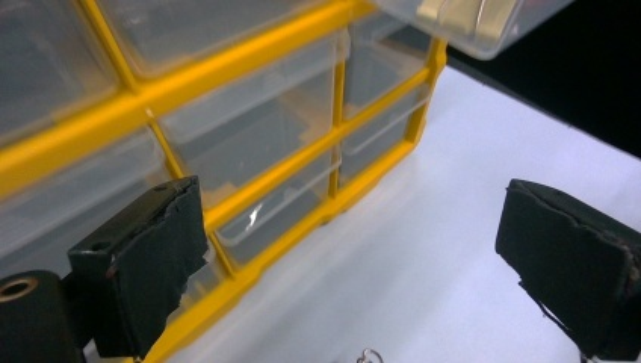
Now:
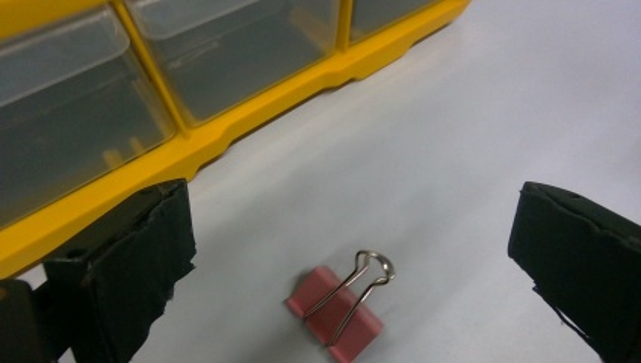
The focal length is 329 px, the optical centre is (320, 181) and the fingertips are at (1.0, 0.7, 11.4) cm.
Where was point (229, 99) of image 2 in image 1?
[260, 247]
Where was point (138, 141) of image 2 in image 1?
[202, 286]
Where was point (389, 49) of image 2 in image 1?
[366, 187]
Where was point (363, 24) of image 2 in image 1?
[347, 173]
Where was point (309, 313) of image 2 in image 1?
out of view
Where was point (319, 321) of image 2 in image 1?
out of view
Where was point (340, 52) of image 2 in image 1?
[332, 198]
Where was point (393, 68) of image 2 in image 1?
[369, 198]
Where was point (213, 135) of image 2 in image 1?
[252, 274]
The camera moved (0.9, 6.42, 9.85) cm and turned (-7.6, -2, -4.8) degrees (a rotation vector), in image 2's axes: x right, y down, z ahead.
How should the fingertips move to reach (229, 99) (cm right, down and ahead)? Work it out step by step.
Match in image 1: (260, 247)
Lens distortion: small
With the camera's turn undone = (260, 247) rotated by (7.6, 2, 4.8) degrees = (269, 198)
Disparity in y = 198 - 99 = 99 px
Pixels from centre = 198 - 181 = 17 px
Depth = (focal length * move down - pixels from centre * move ahead) / disparity = (329 * 6.42 - 17 * 9.85) / 99 = (2112.18 - 167.45) / 99 = 1944.73 / 99 = 19.6 cm
Right of the camera = (x - centre x) * depth / focal length = (229 - 320) * 19.6 / 329 = -5.4 cm
Down from the camera = (y - centre y) * depth / focal length = (99 - 181) * 19.6 / 329 = -4.9 cm
From the fingertips = (right, down, depth) - fingertips = (-5.4, -4.9, 19.6) - (1.0, 0.7, 11.4) = (-6.4, -5.6, 8.2) cm
Between the fingers? no
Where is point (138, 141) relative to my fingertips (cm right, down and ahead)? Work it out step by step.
Match in image 1: (202, 286)
Lens distortion: small
With the camera's turn undone = (202, 286) rotated by (7.6, 2, 4.8) degrees = (212, 230)
Disparity in y = 230 - 141 = 89 px
Pixels from centre = 230 - 181 = 49 px
Depth = (focal length * move down - pixels from centre * move ahead) / disparity = (329 * 6.42 - 49 * 9.85) / 89 = (2112.18 - 482.65) / 89 = 1629.53 / 89 = 18.3 cm
Right of the camera = (x - centre x) * depth / focal length = (138 - 320) * 18.3 / 329 = -10.1 cm
Down from the camera = (y - centre y) * depth / focal length = (141 - 181) * 18.3 / 329 = -2.2 cm
From the fingertips = (right, down, depth) - fingertips = (-10.1, -2.2, 18.3) - (1.0, 0.7, 11.4) = (-11.1, -2.9, 6.9) cm
Between the fingers? no
